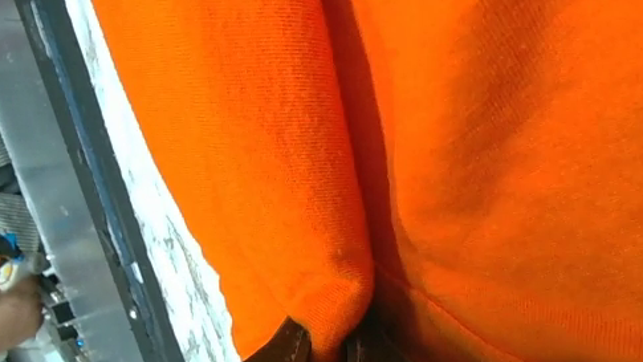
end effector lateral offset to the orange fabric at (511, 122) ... right 31 millimetres
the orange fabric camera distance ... 83 millimetres
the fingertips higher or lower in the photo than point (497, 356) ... higher
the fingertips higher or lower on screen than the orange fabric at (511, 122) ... lower
